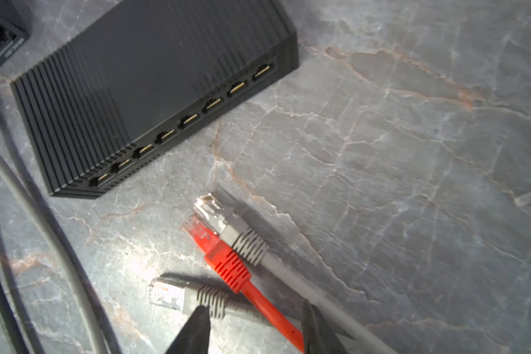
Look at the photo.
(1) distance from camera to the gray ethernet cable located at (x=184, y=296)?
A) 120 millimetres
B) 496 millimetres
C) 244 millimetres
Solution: A
